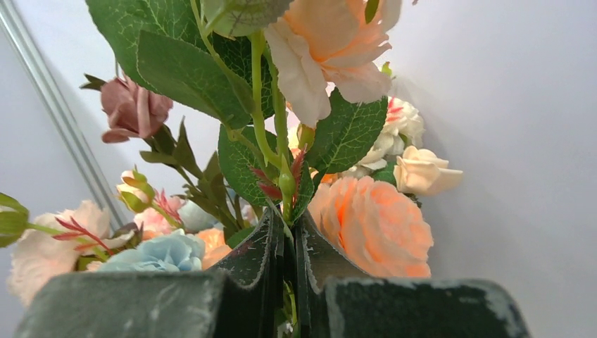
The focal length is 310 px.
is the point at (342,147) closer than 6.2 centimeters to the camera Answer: no
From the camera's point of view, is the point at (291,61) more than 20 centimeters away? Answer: no
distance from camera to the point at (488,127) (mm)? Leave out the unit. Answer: 299
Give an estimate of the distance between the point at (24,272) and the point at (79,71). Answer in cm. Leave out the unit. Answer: 59.6
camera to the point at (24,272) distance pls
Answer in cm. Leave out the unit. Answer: 17.8
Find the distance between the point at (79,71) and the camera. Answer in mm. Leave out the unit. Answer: 623
